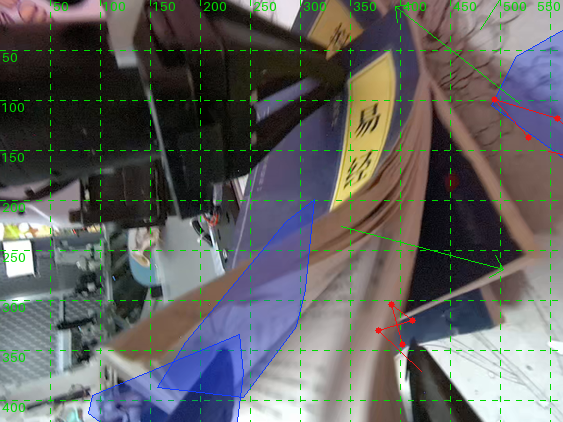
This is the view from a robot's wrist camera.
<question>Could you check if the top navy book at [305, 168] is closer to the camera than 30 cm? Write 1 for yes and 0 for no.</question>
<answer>1</answer>
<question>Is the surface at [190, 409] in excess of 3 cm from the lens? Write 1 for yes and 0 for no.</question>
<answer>1</answer>
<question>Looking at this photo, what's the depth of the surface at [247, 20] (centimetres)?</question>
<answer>15.1 cm</answer>
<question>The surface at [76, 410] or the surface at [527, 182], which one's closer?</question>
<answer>the surface at [527, 182]</answer>
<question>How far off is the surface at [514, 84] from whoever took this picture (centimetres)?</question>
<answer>12.0 cm</answer>
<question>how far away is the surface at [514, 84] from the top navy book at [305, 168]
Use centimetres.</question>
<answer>11.5 cm</answer>
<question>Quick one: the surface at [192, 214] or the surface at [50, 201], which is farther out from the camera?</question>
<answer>the surface at [50, 201]</answer>
